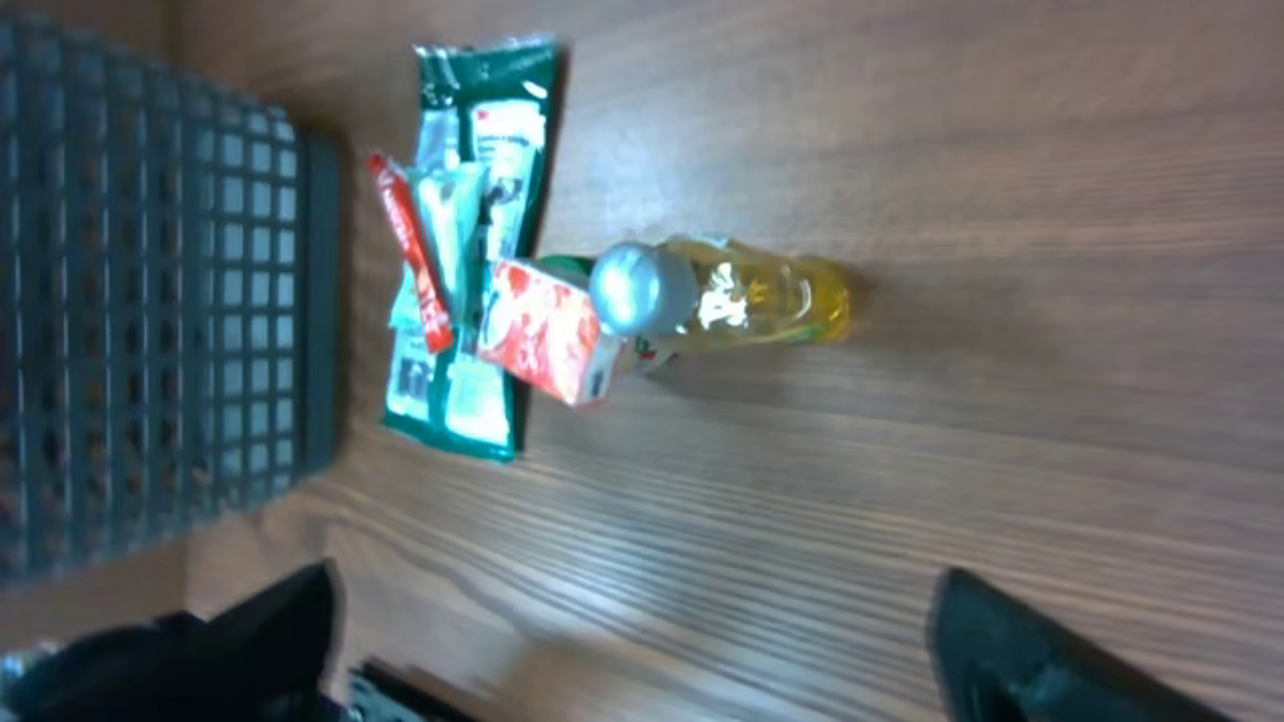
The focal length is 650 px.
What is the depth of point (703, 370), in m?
0.384
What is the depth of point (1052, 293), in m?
0.285
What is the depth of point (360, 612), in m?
0.597
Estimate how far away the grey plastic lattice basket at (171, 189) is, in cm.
48.8
